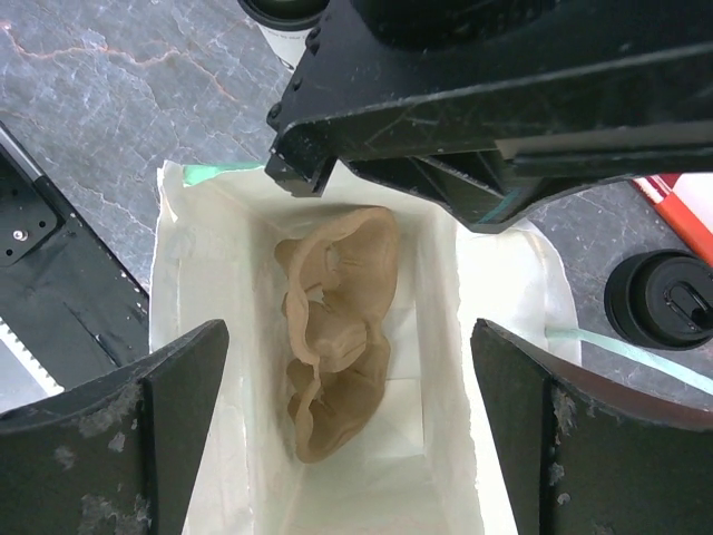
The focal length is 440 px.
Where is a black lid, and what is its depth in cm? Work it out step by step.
Location: (660, 292)
Opposite edges: (658, 251), (658, 348)
Span in the image = 348 − 251 = 97 px
Physical span ≈ 8.4 cm
Distance = focal length × physical span ÷ span in the image = 440 × 8.4 ÷ 97 = 38.1 cm
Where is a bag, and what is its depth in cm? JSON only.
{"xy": [335, 496], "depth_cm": 34.7}
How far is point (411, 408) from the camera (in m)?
0.407
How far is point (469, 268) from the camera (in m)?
0.185
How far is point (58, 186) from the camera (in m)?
0.414
